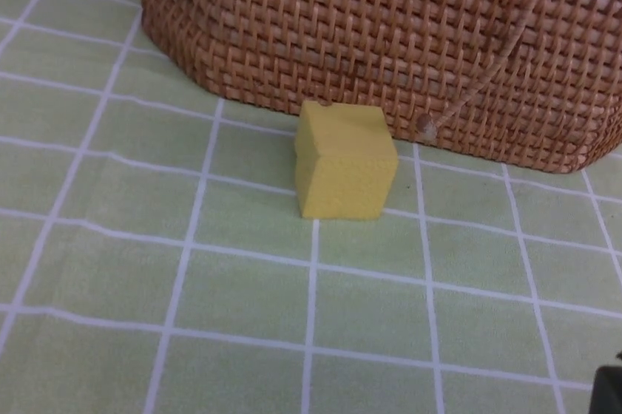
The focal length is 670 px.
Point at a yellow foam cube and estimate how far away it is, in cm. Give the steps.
Location: (345, 161)
Endpoints: (345, 219), (347, 104)
Size in pixels = √((347 - 345)² + (219 - 104)²) = 115 px
Real size ≈ 4.7 cm
Distance from the camera = focal length × real size / size in pixels = 670 × 4.7 / 115 = 27.4 cm
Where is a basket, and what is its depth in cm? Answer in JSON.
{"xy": [433, 51], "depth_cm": 28.9}
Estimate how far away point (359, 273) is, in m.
0.264
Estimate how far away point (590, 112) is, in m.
0.310
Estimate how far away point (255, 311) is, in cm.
23.7
